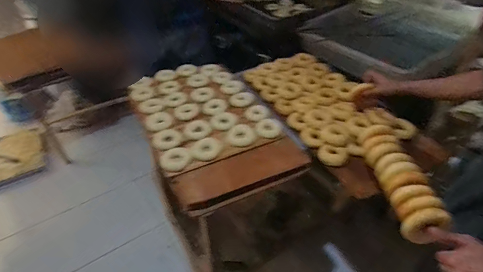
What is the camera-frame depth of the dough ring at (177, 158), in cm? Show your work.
Edge pixels: (159, 159), (191, 159)
Physical span parallel to the image plane ≈ 9.8 cm
Span in pixels = 191 − 159 = 32 px
Focal length ≈ 310 px
Depth = focal length × physical span / span in pixels = 310 × 9.8 / 32 = 94.9 cm
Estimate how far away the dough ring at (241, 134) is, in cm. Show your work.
Edge pixels: (225, 136), (256, 136)
Physical span parallel to the image plane ≈ 10.0 cm
Span in pixels = 256 − 225 = 31 px
Depth = focal length × physical span / span in pixels = 310 × 10.0 / 31 = 100.0 cm
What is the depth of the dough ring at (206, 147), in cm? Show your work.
Edge pixels: (190, 149), (222, 149)
Physical span parallel to the image plane ≈ 9.8 cm
Span in pixels = 222 − 190 = 32 px
Depth = focal length × physical span / span in pixels = 310 × 9.8 / 32 = 94.9 cm
